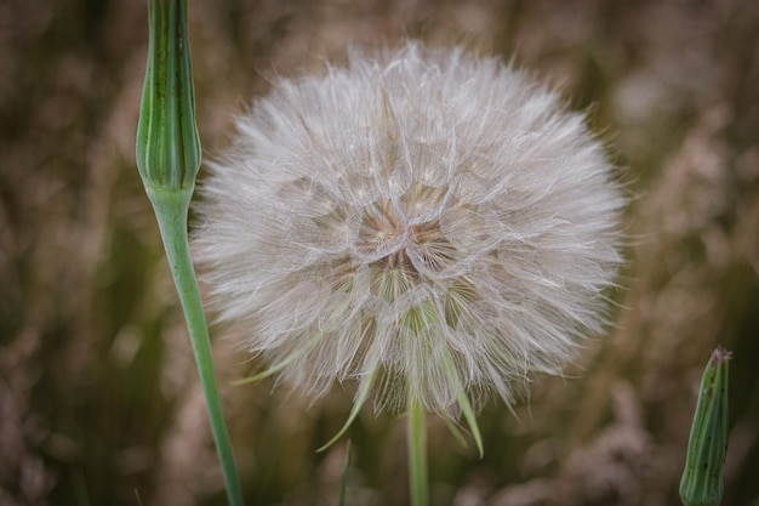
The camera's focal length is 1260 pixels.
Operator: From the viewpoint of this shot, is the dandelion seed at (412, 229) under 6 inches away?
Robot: No.
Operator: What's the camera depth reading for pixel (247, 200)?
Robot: 9.6 inches, roughly.
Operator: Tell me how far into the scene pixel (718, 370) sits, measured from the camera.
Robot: Around 8.0 inches.
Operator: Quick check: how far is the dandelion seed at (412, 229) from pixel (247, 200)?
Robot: Roughly 1.3 inches in a straight line.
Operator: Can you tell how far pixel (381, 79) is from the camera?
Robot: It's 10.2 inches away.
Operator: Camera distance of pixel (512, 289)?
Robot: Its depth is about 9.4 inches.
